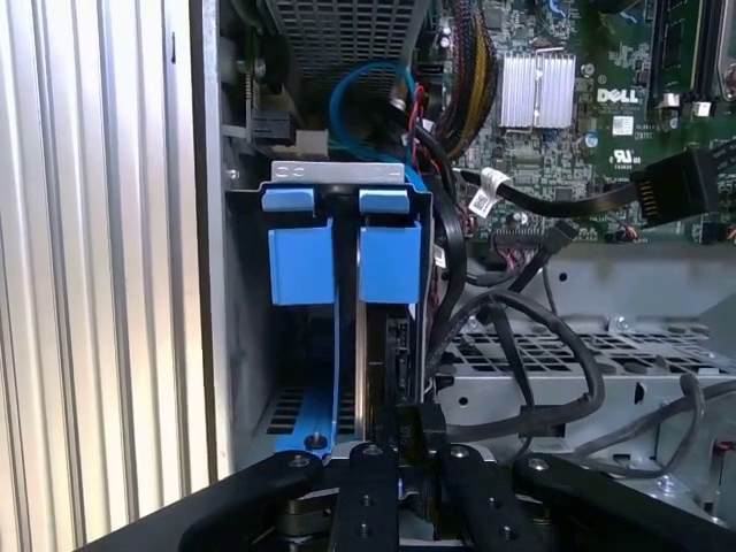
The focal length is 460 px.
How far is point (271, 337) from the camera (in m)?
0.240
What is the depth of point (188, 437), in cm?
32.4
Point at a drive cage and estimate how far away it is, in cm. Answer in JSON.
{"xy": [339, 174], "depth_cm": 15.0}
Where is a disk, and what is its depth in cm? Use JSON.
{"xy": [389, 261], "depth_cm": 15.5}
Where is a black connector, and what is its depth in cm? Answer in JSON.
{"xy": [673, 185], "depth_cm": 9.9}
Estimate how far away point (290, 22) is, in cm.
15.8
